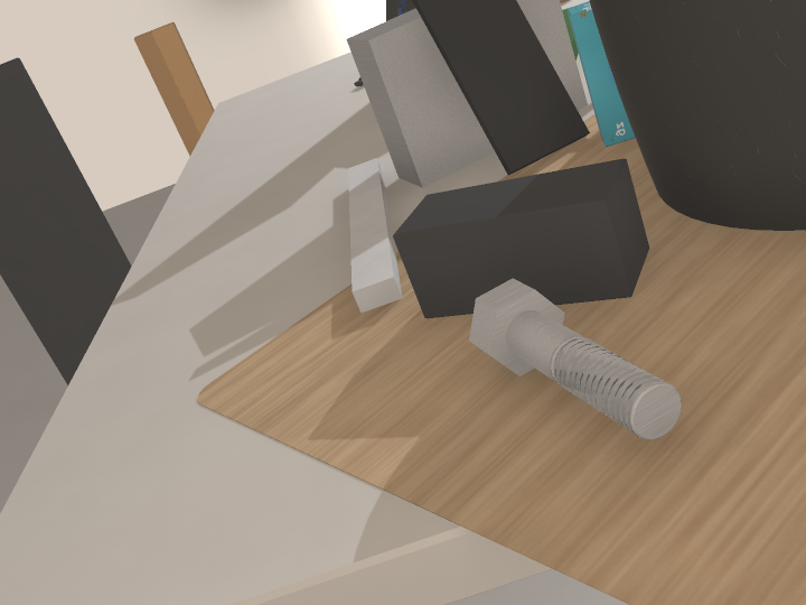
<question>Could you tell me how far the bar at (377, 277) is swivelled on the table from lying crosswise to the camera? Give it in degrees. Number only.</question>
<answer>86</answer>
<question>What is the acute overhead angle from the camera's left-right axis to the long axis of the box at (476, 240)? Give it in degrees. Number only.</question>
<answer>24</answer>
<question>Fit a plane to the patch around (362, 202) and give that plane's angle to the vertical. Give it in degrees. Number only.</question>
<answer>90</answer>
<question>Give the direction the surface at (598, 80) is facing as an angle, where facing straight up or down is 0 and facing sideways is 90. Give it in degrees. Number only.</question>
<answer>90</answer>
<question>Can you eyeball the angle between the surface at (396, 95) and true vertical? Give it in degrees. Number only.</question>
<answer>0</answer>
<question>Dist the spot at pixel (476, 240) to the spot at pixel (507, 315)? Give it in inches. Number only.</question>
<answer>2.3</answer>
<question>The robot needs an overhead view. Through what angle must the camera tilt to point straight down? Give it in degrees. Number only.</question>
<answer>66</answer>
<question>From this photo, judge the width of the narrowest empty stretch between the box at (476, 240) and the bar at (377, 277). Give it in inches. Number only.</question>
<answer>0.9</answer>
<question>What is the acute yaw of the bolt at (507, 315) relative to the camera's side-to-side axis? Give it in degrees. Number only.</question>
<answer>66</answer>
